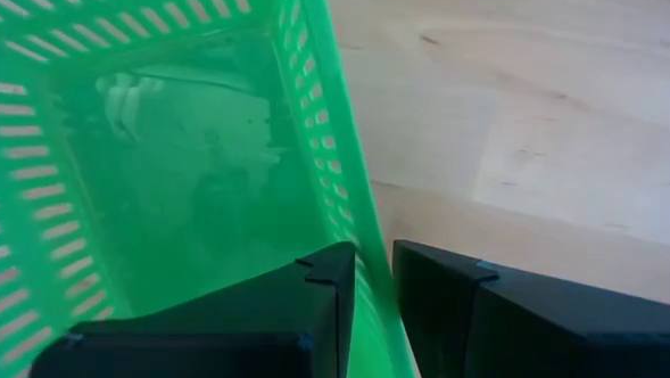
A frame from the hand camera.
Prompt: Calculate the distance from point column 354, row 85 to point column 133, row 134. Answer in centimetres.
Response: 8.3 centimetres

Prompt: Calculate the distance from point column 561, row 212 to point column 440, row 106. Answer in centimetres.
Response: 6.1 centimetres

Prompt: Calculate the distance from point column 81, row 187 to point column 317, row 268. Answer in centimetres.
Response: 11.3 centimetres

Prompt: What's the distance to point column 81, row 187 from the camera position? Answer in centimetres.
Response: 13.7 centimetres

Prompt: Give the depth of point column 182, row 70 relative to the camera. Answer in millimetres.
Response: 133 millimetres

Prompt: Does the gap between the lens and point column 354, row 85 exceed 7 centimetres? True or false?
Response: true

